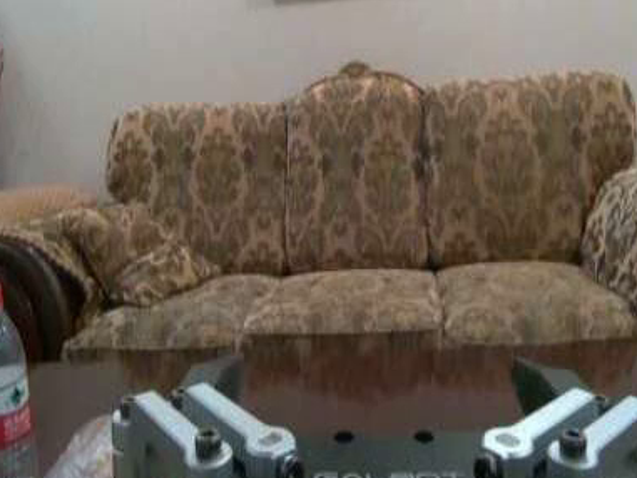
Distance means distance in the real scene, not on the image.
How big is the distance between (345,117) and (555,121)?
778mm

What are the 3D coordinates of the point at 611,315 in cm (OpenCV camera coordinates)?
(76.1, 14.8, 138.7)

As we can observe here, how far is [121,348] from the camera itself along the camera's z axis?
1.583m

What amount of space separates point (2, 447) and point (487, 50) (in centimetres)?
206.9

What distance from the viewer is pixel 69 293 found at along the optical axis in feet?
5.625

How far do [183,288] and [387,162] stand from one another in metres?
0.814

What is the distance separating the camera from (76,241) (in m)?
1.807

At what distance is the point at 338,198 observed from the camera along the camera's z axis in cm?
206.7

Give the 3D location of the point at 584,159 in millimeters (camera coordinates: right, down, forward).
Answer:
(954, -214, 1894)

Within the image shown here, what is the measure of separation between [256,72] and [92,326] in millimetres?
1136

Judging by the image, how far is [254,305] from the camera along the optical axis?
68.38 inches

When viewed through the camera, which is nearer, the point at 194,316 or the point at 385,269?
the point at 194,316

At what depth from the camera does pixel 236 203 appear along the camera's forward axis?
2.139 m

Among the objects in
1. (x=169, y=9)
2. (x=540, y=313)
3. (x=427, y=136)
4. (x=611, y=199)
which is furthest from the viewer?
(x=169, y=9)

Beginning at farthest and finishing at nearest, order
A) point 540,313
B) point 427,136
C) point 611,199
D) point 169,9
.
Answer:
point 169,9, point 427,136, point 611,199, point 540,313

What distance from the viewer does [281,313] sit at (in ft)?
5.142

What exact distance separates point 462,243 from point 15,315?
146.2 cm

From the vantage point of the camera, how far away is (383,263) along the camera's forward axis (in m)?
2.012

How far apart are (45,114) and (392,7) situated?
1.674m

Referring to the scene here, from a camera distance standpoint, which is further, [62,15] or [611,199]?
[62,15]

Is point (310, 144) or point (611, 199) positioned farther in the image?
point (310, 144)

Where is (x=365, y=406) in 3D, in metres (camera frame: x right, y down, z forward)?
(0.074, 0.197, 0.866)

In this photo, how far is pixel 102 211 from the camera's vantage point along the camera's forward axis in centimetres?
188.1
